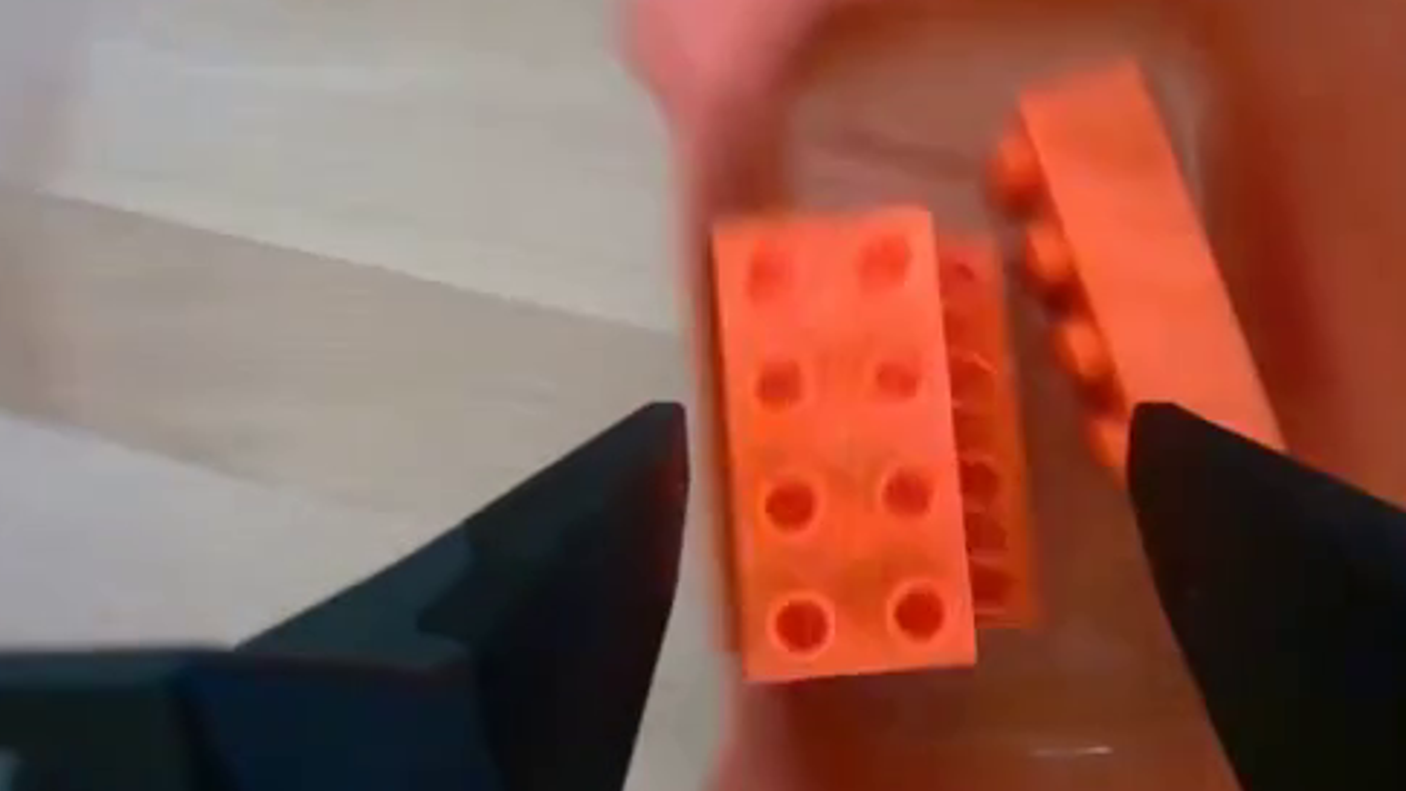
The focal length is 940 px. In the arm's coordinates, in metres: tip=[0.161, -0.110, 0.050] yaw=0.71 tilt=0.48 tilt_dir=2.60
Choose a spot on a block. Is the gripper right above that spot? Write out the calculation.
Block: at (845, 499)
Where the gripper would land: (936, 431)
Error right in the image ~ -0.013 m
Error up in the image ~ -0.010 m
Image right, in the arm's axes = (cos(yaw), sin(yaw)) = (cos(0.71), sin(0.71)) = (0.758, 0.652)
Image up, in the arm's axes = (-sin(yaw), cos(yaw)) = (-0.652, 0.758)
Move = error right * image right + error up * image up = -0.013 * (0.758, 0.652) + (-0.010) * (-0.652, 0.758) = (-0.003, -0.016) m
Target = tip + move = (0.161, -0.110) + (-0.003, -0.016) = (0.158, -0.126) m
Length of the move = sqrt((-0.003)**2 + (-0.016)**2) = 0.016 m
Lined up (within 0.02 m)? 0.016 < 0.02, so yes
